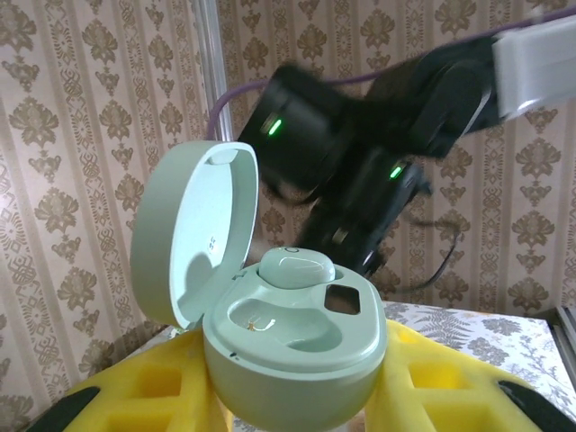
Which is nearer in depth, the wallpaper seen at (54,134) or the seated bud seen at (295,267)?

the seated bud

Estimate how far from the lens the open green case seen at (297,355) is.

approx. 6.0 cm

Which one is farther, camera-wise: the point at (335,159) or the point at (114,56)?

the point at (114,56)

